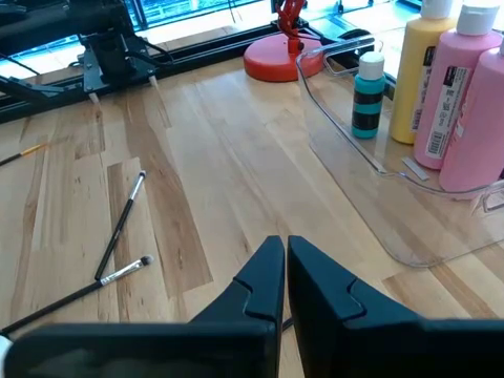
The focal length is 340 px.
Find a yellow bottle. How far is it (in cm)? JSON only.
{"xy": [425, 27], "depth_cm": 31.9}
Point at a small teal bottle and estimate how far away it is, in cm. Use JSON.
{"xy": [370, 78], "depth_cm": 37.6}
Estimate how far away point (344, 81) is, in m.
0.542
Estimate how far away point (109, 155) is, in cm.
47.6
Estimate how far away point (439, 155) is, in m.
0.355
